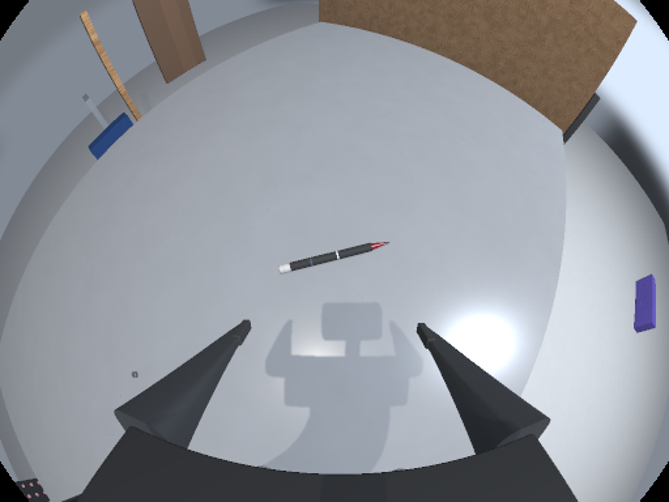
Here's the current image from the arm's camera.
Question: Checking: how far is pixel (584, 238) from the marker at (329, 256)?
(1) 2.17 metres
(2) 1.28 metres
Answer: 1

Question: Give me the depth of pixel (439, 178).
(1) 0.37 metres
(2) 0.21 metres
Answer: 1

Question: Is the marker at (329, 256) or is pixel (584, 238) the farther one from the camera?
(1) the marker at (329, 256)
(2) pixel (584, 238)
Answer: 2

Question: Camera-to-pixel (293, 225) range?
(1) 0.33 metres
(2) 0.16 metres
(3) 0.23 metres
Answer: 1

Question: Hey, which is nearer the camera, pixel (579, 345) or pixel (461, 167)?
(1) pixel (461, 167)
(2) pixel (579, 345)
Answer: 1

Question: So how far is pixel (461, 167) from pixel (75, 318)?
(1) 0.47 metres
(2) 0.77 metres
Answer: 2

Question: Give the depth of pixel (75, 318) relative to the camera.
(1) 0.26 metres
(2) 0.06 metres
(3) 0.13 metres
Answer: 1

